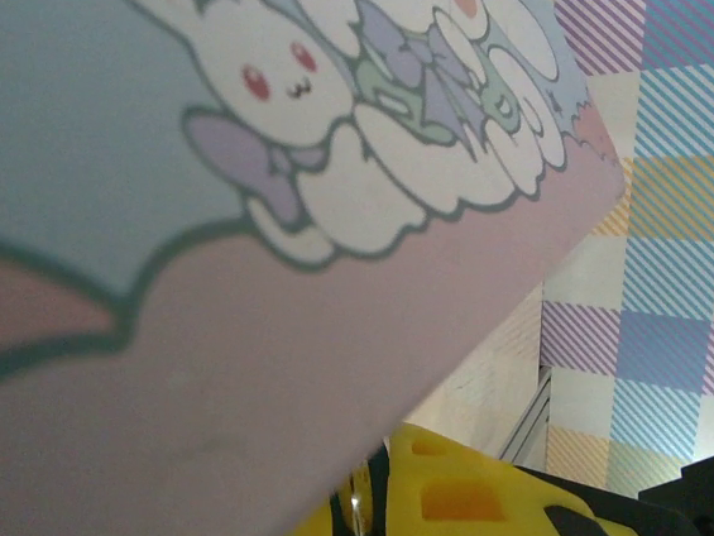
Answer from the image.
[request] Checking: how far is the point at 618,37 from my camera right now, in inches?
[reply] 20.2 in.
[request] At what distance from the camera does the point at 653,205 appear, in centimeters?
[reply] 53.4 cm.
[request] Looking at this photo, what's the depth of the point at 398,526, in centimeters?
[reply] 5.9 cm.
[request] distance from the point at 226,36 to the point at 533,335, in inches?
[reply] 21.2 in.
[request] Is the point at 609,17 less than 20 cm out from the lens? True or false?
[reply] False.
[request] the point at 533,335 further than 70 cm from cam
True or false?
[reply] False.
